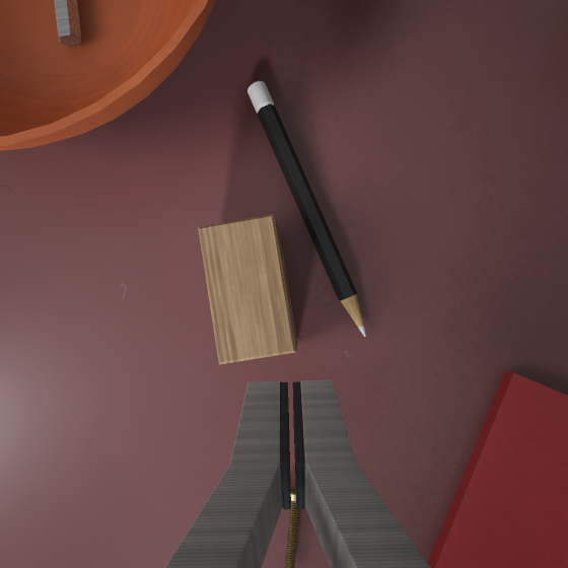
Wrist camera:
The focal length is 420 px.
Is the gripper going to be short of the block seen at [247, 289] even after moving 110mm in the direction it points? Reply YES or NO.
NO
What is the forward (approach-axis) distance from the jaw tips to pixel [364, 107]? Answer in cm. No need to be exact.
12
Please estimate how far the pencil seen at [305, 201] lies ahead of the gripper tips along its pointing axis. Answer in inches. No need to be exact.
4
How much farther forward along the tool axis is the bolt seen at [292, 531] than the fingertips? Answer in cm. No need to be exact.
2
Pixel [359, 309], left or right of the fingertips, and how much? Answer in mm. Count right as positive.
30
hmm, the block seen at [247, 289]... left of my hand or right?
left
